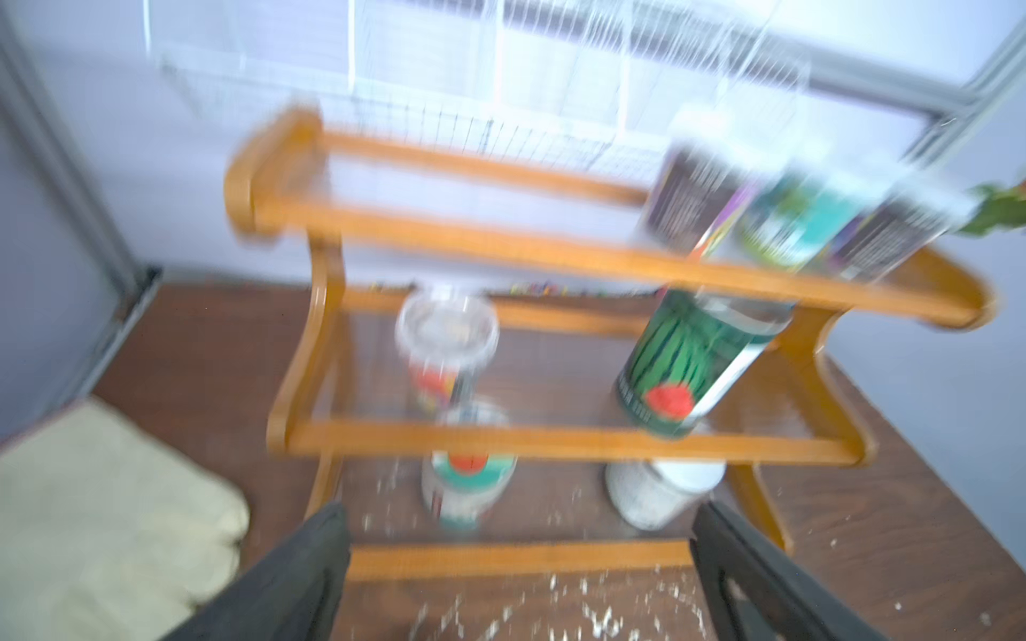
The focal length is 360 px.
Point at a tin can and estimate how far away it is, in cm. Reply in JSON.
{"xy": [707, 337], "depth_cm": 23.1}
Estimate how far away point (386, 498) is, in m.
0.366
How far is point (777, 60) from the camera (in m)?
0.455
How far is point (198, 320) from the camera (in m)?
0.459
